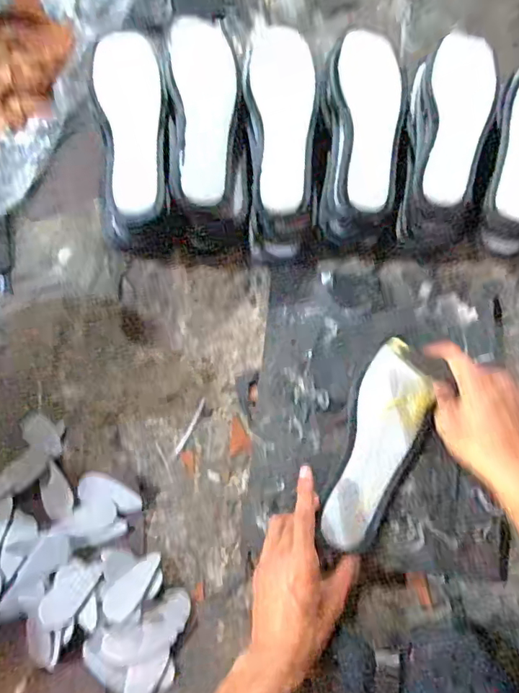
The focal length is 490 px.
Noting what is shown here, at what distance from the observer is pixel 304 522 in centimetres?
44.5

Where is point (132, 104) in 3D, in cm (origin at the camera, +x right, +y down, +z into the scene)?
(-14.3, -27.3, 55.3)

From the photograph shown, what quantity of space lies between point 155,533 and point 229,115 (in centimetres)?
47.3

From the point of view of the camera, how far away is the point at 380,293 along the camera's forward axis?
596 mm

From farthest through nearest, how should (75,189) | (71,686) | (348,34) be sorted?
1. (75,189)
2. (348,34)
3. (71,686)

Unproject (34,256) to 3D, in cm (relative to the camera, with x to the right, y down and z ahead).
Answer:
(-29.6, -11.8, 64.5)

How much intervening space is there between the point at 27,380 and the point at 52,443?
87mm

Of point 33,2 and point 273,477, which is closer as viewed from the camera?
point 273,477

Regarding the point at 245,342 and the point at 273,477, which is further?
the point at 245,342

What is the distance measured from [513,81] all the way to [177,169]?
41.9 centimetres

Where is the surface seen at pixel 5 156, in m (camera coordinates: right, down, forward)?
(-0.354, -0.265, 0.682)

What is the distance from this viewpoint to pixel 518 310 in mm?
589

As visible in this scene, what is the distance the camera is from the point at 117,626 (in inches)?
18.80

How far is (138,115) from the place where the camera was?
55.0 centimetres

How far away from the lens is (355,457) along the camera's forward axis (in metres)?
0.53

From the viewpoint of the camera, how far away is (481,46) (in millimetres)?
582

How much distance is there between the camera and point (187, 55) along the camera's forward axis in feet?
1.82

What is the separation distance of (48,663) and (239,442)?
28.1cm

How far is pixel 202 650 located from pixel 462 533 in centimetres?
29.4

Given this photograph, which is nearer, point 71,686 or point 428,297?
point 71,686

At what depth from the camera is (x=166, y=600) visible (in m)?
0.50

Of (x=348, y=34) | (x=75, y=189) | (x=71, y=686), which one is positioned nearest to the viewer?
(x=71, y=686)

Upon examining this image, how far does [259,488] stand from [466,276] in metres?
0.35
